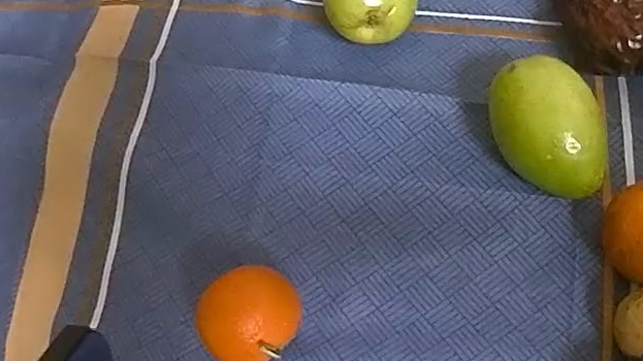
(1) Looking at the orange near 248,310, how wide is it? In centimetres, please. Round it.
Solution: 3 cm
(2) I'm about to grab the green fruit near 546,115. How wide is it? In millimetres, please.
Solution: 38 mm
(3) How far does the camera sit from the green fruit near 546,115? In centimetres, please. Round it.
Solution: 20 cm
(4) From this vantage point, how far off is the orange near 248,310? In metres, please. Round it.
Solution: 0.19 m
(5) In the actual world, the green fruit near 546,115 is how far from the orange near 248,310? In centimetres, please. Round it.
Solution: 11 cm
